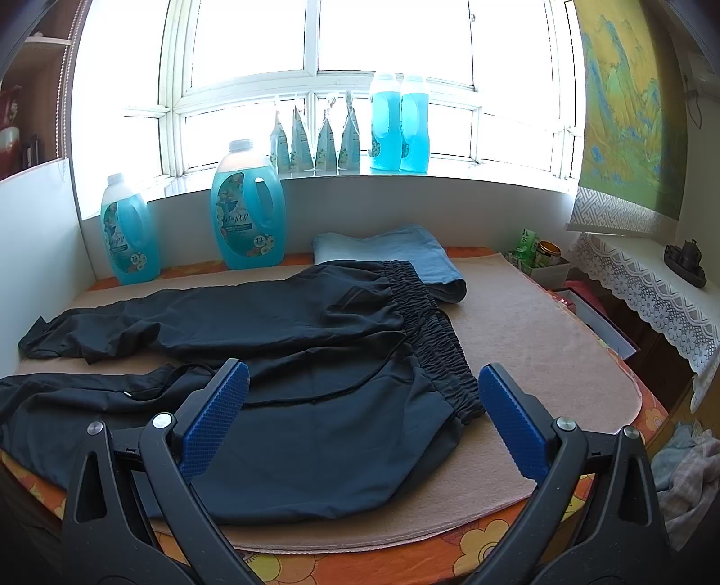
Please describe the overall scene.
A pair of dark trousers lies spread across a padded table in front of a bright window, with a folded blue cloth behind it. Bottles of blue liquid stand on the table and the windowsill, and a lace-covered piece of furniture is at the right. Two gripper fingers with blue pads extend into the foreground.
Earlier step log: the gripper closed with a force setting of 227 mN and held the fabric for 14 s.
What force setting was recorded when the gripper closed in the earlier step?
The recorded force setting was 227 mN.
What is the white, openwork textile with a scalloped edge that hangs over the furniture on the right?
It is a lace cover.
How far is point [469, 222] from me, looking through this camera? Report lengths in cm. Round it.
Point [469, 222] sits 70 cm from the camera.
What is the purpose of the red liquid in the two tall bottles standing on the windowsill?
The liquid is blue, not red.
